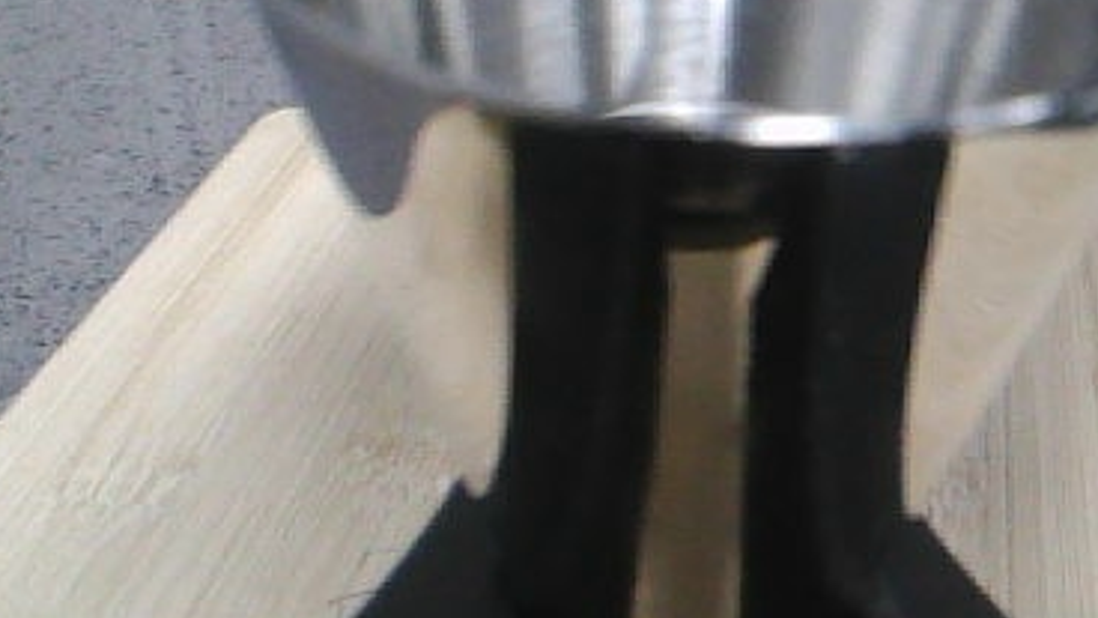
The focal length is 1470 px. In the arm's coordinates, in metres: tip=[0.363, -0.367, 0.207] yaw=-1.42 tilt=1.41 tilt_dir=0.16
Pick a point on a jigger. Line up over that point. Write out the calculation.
Jigger: pixel (720, 19)
Where the gripper would land: (674, 529)
Offset right in the picture ≈ 0.004 m
Offset up in the picture ≈ 0.004 m
Picture right, in the arm's axes = (cos(yaw), sin(yaw)) = (cos(-1.42), sin(-1.42)) = (0.150, -0.989)
Picture up, in the arm's axes = (-sin(yaw), cos(yaw)) = (0.989, 0.150)
Move = offset right · picture right + offset up · picture up = 0.004 · (0.150, -0.989) + 0.004 · (0.989, 0.150) = (0.005, -0.003) m
New position = tip + move = (0.363, -0.367) + (0.005, -0.003) = (0.368, -0.370) m
Distance to move = √(0.005² + (-0.003)²) = 0.006 m
Lined up before the move (within 0.02 m)? 0.006 < 0.02, so yes
